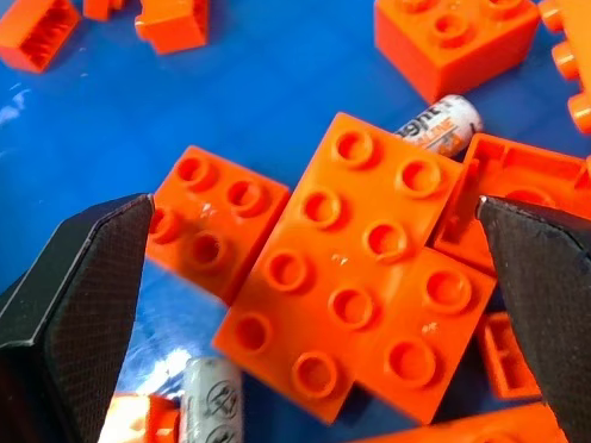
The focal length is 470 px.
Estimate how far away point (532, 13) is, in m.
0.120
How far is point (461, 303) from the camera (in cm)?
9.1
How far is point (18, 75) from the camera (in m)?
0.181
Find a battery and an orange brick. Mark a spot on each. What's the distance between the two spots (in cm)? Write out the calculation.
Battery: at (445, 128), depth: about 11.6 cm
Orange brick: at (455, 25), depth: about 12.4 cm
Gap across the image: about 2.9 cm
Depth gap = 12.4 - 11.6 = 0.8 cm
Total distance = sqrt(gap across the image^2 + depth gap^2) = sqrt(2.9^2 + 0.8^2) = 3.0 cm
